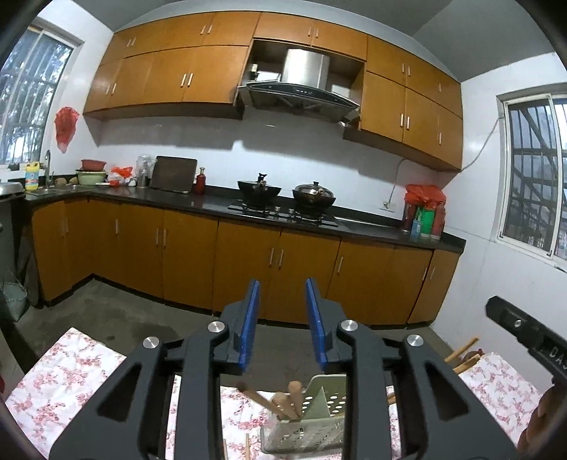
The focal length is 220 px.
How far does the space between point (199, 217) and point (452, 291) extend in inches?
83.13

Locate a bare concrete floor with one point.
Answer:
(124,311)

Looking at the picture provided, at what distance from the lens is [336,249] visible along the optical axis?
1.359 metres

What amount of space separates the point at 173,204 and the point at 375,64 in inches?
73.46

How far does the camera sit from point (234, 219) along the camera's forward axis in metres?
1.293

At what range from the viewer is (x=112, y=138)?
163.6 centimetres

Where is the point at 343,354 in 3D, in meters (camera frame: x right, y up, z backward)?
(0.021, -0.043, -0.065)

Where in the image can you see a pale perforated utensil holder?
[312,421]

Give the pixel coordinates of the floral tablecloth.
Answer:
(67,386)

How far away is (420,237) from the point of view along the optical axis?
62.20 inches

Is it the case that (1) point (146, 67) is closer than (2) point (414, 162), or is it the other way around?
(1) point (146, 67)

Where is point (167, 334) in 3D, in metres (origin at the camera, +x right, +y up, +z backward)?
(-0.727, -0.660, -1.122)

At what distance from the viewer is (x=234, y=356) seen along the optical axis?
63mm

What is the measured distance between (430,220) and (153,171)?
2.563 meters

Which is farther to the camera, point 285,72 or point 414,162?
point 414,162

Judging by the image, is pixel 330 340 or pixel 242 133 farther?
pixel 242 133

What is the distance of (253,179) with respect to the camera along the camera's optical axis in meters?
1.801

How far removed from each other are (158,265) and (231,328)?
1.519 m

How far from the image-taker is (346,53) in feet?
4.136

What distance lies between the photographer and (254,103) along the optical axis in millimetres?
1552
